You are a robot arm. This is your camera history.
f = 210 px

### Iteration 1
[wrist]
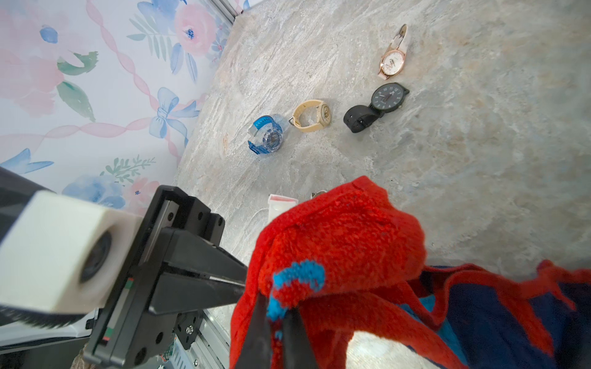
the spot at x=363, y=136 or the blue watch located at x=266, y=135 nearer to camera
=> spot at x=363, y=136
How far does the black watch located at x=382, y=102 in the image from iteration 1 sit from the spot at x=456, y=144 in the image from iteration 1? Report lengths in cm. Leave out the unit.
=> 9.9

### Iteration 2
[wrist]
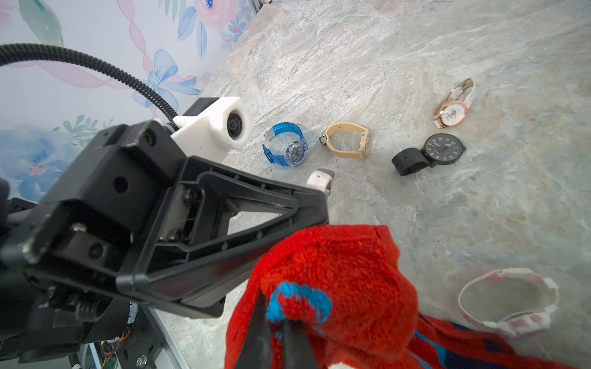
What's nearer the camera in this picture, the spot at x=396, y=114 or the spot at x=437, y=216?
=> spot at x=437, y=216
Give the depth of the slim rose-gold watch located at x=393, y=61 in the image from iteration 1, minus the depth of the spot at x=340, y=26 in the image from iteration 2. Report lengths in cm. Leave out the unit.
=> -16.4
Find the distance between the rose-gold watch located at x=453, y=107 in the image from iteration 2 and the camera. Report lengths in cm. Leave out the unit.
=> 26.2
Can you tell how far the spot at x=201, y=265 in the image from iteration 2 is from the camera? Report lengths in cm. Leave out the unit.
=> 8.0
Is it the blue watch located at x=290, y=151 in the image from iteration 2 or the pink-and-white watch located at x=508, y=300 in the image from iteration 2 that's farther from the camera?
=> blue watch
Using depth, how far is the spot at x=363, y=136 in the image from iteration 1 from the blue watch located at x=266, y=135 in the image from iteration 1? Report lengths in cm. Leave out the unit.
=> 16.2
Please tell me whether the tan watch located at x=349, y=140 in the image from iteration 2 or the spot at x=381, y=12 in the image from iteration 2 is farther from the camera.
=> spot at x=381, y=12 in the image from iteration 2
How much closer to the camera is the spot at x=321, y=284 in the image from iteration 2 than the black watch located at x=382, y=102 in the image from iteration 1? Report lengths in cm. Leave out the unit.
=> 20.5
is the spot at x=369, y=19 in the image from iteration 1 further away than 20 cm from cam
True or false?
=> true
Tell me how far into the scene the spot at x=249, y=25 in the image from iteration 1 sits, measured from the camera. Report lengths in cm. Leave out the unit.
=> 60.7
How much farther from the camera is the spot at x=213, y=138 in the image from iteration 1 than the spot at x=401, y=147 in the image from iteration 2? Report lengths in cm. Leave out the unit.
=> 26.6
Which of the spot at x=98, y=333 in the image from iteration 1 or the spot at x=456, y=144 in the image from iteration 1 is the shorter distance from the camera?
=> spot at x=98, y=333 in the image from iteration 1
